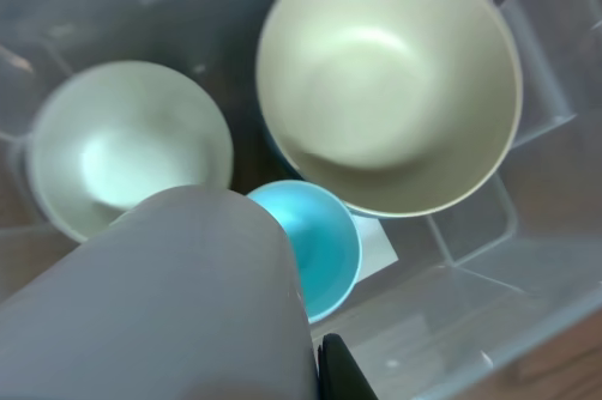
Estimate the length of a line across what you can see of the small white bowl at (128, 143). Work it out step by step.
Actual size ≈ 12.1 cm
Edge pixels: (28, 177), (216, 106)
Size in pixels = √((216 - 28)² + (177 - 106)²) = 201 px
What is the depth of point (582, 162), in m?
0.359
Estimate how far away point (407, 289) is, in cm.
32.7
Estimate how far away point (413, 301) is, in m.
0.327
